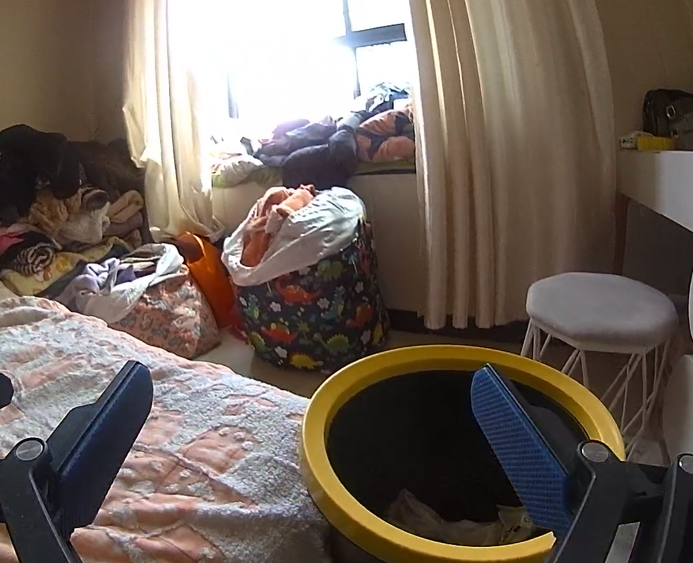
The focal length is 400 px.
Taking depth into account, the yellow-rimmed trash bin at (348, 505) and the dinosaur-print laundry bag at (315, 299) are 1013 mm apart.
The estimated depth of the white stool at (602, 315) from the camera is 628 mm.
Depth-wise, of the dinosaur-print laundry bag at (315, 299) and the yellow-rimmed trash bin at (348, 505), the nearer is the yellow-rimmed trash bin.
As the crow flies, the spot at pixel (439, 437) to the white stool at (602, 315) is 446 mm.
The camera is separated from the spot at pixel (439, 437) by 412 mm.
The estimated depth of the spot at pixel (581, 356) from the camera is 616 mm.
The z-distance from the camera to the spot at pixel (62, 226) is 1439 mm.
